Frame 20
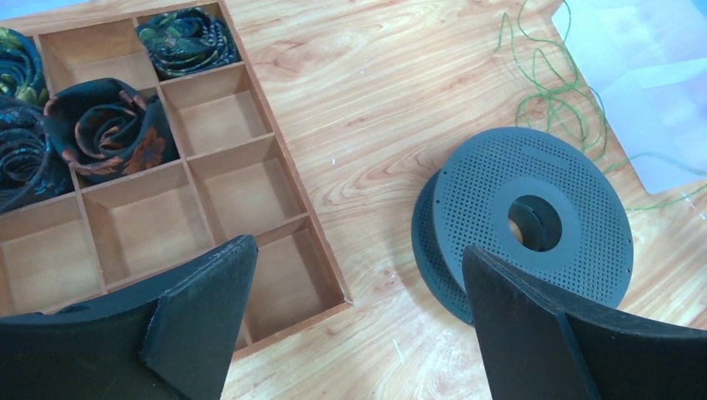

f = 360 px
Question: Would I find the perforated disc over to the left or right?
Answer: Right

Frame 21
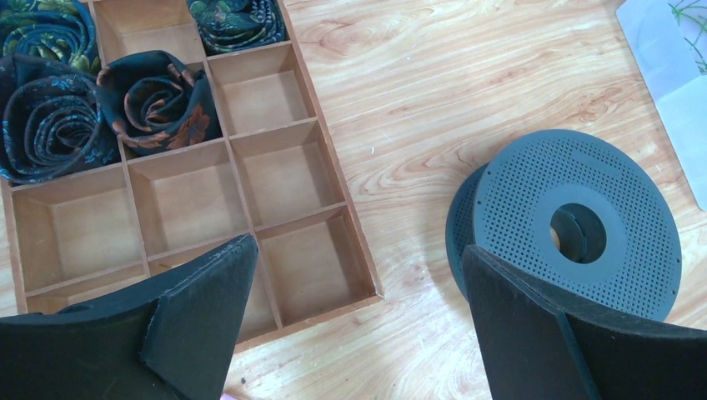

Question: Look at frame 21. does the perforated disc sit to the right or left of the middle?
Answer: Right

